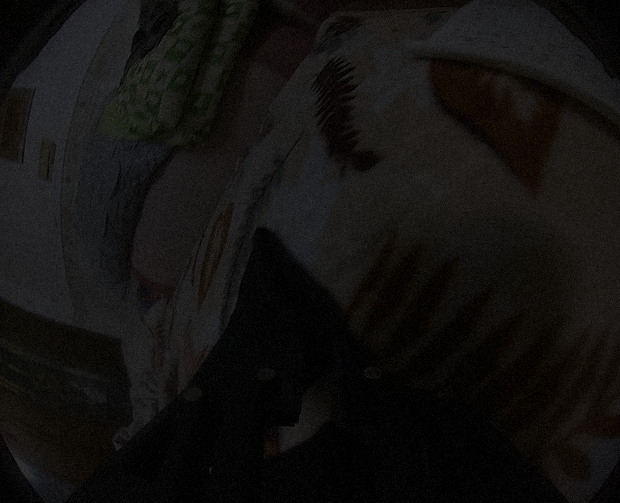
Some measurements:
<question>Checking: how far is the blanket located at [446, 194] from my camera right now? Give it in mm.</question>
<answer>~92 mm.</answer>
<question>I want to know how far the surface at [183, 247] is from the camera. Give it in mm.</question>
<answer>~525 mm.</answer>
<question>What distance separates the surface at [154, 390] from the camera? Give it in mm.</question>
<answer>~511 mm.</answer>
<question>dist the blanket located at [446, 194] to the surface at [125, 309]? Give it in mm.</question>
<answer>~1509 mm.</answer>
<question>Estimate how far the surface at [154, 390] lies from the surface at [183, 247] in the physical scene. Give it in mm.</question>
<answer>~433 mm.</answer>
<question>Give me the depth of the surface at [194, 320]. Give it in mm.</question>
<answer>~345 mm.</answer>
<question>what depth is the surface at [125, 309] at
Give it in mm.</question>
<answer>~1038 mm.</answer>
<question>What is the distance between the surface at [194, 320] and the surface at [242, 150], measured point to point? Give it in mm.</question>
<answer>~312 mm.</answer>
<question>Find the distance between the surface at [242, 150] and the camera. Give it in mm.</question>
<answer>~392 mm.</answer>
